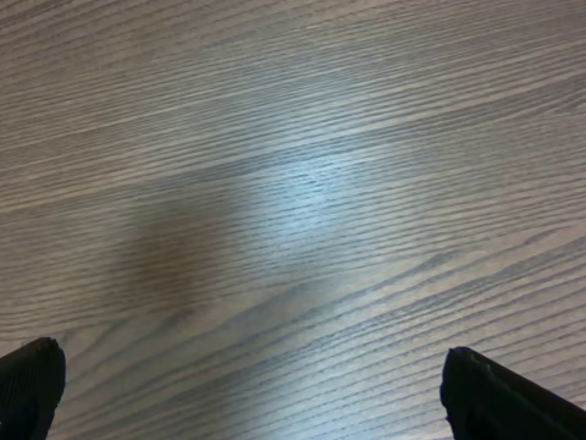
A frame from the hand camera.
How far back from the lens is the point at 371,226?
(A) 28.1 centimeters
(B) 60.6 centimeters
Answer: (A) 28.1 centimeters
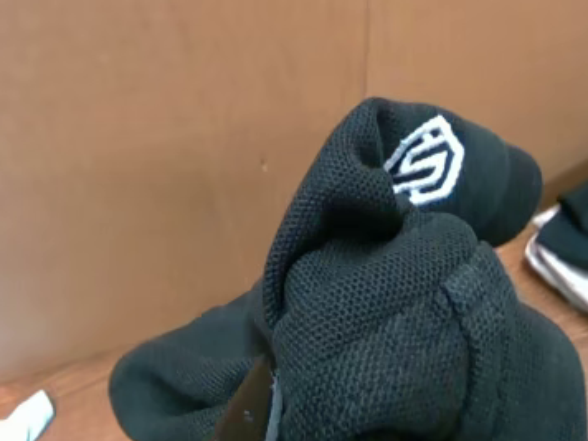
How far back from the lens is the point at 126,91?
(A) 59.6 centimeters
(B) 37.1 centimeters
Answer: (B) 37.1 centimeters
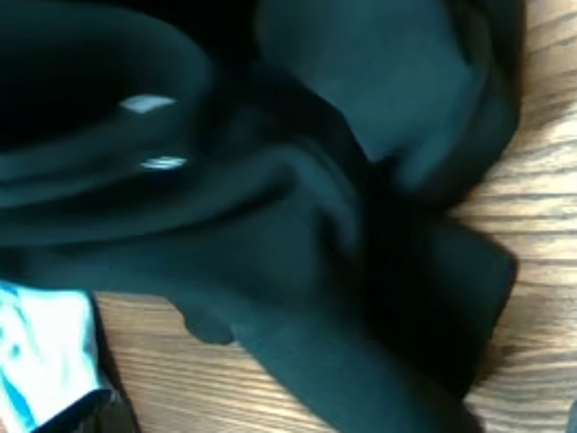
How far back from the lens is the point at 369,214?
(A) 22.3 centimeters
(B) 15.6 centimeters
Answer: (A) 22.3 centimeters
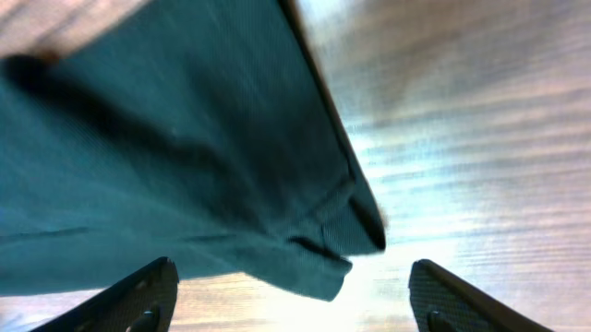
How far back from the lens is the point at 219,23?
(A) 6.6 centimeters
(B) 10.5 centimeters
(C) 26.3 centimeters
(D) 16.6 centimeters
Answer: (B) 10.5 centimeters
